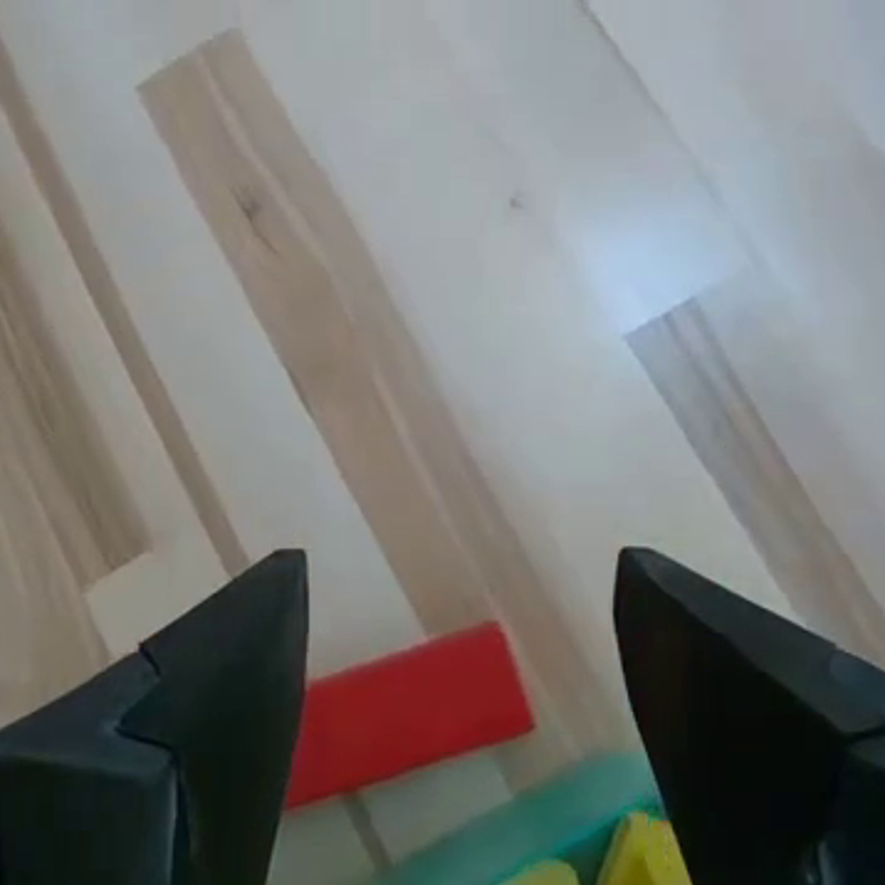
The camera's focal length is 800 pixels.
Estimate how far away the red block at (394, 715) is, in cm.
20.7
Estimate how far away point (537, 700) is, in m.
0.219
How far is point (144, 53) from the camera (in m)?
0.259
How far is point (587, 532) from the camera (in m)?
0.222
